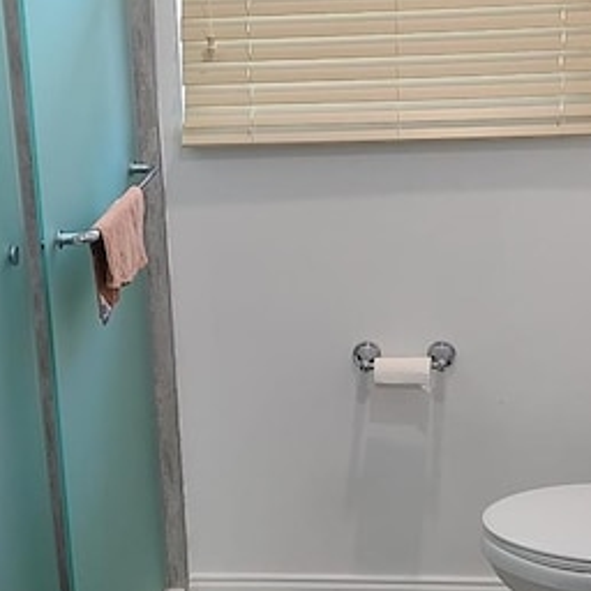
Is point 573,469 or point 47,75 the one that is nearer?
point 47,75

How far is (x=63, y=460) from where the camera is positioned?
2.22 m

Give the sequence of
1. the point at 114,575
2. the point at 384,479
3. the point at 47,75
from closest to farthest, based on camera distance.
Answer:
the point at 47,75, the point at 114,575, the point at 384,479

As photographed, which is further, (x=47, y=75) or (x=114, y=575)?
(x=114, y=575)

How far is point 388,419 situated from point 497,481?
283mm

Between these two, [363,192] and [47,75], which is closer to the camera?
[47,75]

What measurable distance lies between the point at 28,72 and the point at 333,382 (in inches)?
47.9

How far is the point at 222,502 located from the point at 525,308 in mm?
831

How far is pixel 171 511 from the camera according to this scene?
309 centimetres

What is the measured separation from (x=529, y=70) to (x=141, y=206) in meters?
0.85

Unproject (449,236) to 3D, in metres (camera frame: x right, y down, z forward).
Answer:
(0.33, -0.13, 2.88)

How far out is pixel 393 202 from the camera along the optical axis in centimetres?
287

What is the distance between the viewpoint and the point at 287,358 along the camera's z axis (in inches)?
118

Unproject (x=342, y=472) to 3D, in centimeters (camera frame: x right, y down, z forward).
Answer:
(11, 41, 304)

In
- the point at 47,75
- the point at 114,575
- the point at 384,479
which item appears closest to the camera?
the point at 47,75

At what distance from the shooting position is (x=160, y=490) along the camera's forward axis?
3037 millimetres

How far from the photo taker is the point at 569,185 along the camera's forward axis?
9.29 ft

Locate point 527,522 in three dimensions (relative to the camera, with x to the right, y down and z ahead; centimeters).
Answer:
(45, 44, 260)

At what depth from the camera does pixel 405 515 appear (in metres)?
3.05

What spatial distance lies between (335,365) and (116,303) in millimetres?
649

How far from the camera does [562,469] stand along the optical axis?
2.99 meters

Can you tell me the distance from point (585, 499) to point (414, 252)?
0.63 metres

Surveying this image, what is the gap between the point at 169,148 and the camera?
113 inches
